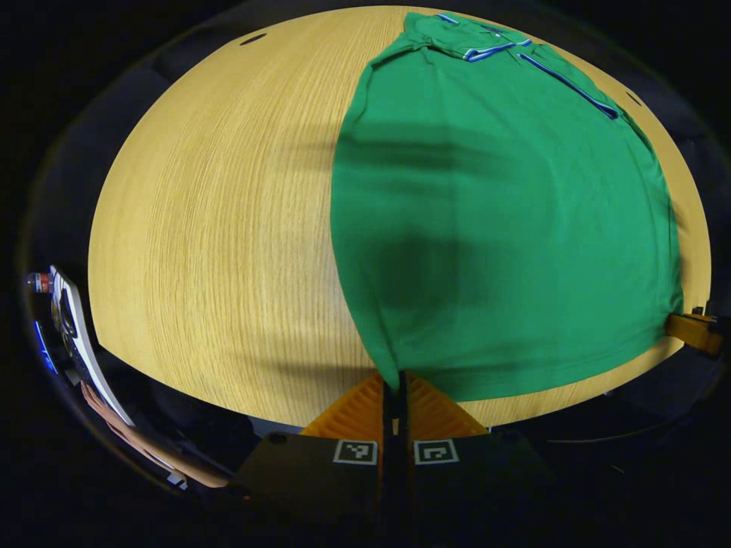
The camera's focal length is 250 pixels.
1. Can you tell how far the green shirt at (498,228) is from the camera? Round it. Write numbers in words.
thirteen centimetres
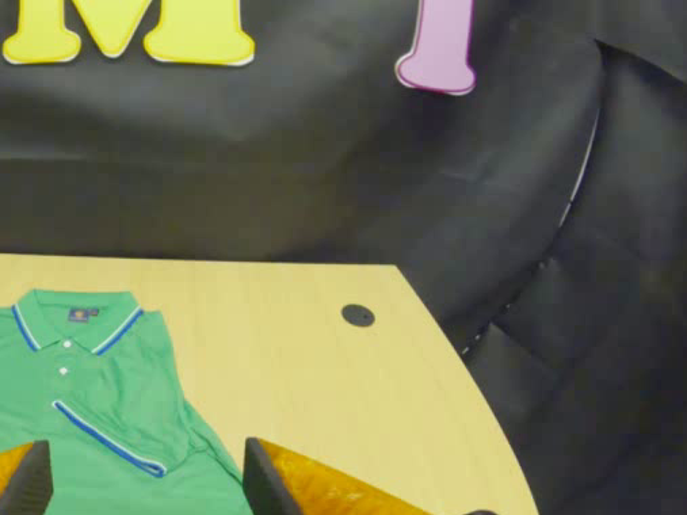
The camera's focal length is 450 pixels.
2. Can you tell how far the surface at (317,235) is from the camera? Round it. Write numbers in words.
seventy-six centimetres
